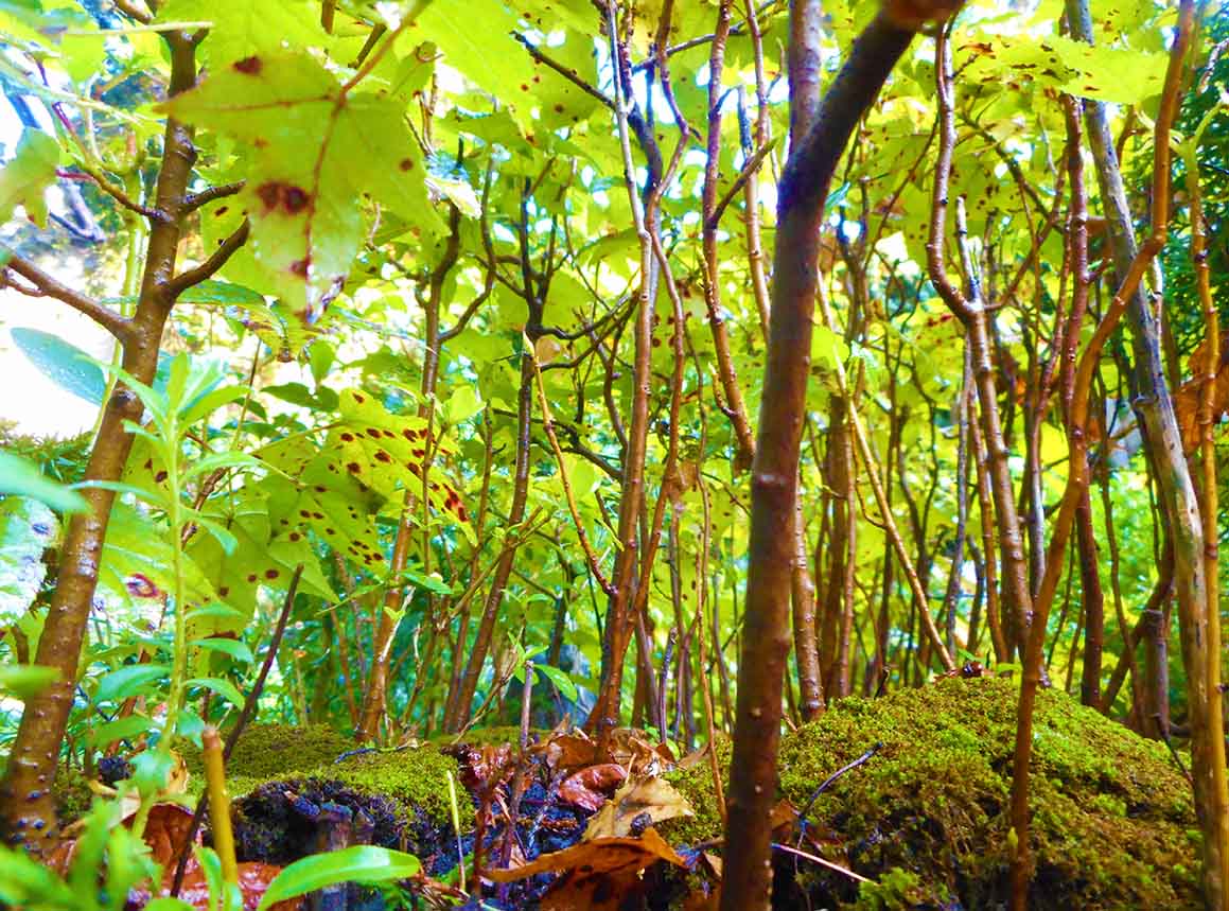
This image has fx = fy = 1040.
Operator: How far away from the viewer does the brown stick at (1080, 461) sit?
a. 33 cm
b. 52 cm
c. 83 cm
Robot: a. 33 cm
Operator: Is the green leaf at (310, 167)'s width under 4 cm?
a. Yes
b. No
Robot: b. No
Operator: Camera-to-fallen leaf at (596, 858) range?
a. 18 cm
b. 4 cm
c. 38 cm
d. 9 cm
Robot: c. 38 cm
